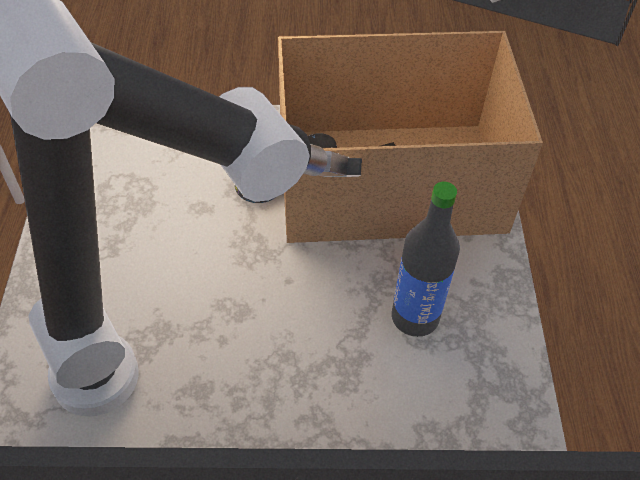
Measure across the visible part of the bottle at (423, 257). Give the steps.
Physical span ≈ 7.3 cm
Endpoints: (403, 252), (455, 265)
Span in pixels = sqrt((455 - 403)^2 + (265 - 252)^2) = 54 px
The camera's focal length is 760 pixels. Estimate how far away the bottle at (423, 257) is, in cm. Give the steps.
Distance = focal length * physical span / span in pixels = 760 * 7.3 / 54 = 102.7 cm
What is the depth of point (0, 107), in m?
2.468
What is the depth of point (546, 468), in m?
0.752
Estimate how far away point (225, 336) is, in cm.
116.3
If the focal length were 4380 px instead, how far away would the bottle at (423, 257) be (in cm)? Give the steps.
Distance = focal length * physical span / span in pixels = 4380 * 7.3 / 54 = 592.1 cm
